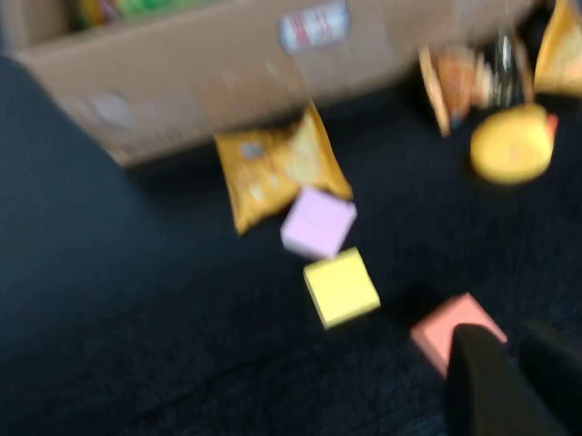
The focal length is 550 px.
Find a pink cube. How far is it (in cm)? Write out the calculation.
Location: (318, 222)
Endpoints: (303, 254), (331, 195)
Size in pixels = √((331 - 303)² + (254 - 195)²) = 65 px
Physical size ≈ 4.3 cm
Distance from the camera = focal length × physical size / size in pixels = 550 × 4.3 / 65 = 36.4 cm
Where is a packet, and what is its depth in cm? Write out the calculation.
Location: (267, 163)
Endpoints: (226, 184), (332, 150)
Size in pixels = √((332 - 226)² + (184 - 150)²) = 111 px
Physical size ≈ 7.3 cm
Distance from the camera = focal length × physical size / size in pixels = 550 × 7.3 / 111 = 36.2 cm
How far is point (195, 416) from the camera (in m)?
0.34
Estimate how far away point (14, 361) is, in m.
0.35
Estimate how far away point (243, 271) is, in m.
0.36
